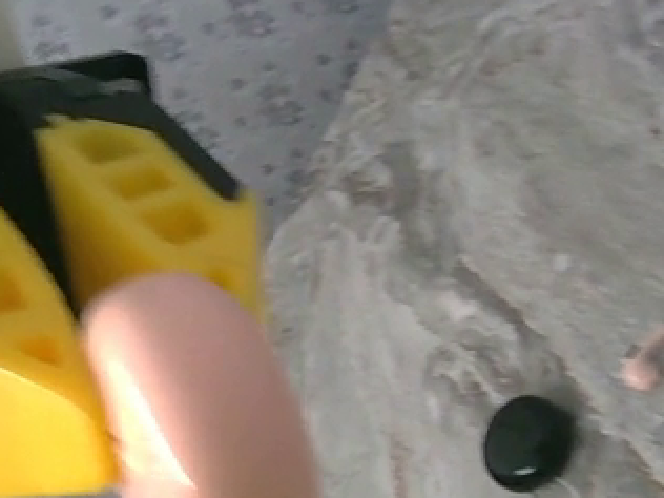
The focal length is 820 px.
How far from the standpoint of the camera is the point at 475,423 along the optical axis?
458 millimetres

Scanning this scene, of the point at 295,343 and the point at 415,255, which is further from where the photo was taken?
the point at 295,343

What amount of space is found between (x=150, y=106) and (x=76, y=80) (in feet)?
0.051

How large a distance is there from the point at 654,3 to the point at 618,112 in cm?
6.7

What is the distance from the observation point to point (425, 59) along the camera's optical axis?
66.8cm

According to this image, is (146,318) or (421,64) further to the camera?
(421,64)

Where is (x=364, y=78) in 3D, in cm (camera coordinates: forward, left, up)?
(74.5, -2.8, 14.8)

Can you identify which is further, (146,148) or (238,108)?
(238,108)

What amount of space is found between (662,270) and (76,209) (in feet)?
1.056

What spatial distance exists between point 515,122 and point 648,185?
131 millimetres

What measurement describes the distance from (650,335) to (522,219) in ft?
0.427

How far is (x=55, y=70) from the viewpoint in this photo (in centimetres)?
17.6

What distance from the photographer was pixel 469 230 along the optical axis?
1.752 ft

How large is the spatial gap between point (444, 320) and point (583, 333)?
11.4cm

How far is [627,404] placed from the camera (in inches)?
14.99

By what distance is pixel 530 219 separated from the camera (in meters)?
0.490

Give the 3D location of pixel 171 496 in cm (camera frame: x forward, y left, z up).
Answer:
(9.8, 2.0, -3.0)

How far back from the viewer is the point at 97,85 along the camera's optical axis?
0.164 metres

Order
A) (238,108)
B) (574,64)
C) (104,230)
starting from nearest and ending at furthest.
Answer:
(104,230) < (574,64) < (238,108)

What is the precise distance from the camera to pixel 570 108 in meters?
0.499

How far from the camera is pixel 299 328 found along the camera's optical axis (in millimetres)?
673

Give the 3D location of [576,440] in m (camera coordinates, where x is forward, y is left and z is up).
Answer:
(0.396, -0.120, -0.094)

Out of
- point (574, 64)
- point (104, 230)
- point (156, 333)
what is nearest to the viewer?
point (156, 333)
